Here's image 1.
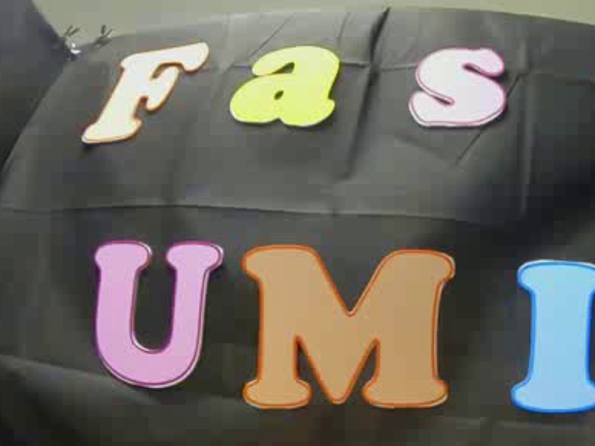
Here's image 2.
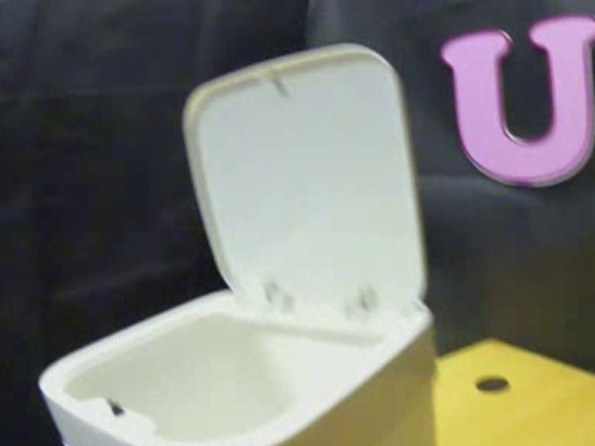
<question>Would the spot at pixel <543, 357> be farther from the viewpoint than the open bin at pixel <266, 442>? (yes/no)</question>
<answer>yes</answer>
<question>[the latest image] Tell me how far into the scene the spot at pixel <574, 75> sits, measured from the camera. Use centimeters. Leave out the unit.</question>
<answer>68.2</answer>
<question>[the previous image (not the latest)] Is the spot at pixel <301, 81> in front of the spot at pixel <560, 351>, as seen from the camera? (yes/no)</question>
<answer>no</answer>
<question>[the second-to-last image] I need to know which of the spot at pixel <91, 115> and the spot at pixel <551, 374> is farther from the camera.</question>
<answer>spot at pixel <91, 115></answer>
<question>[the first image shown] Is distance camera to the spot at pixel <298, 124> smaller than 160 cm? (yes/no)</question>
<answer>yes</answer>
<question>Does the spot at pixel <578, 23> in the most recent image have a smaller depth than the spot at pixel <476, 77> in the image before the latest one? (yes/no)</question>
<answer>yes</answer>
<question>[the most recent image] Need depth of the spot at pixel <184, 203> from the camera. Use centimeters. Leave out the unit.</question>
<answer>110.9</answer>
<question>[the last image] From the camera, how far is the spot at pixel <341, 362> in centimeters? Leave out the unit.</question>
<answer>30.5</answer>
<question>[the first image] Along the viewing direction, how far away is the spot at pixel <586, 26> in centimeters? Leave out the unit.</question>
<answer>113.7</answer>
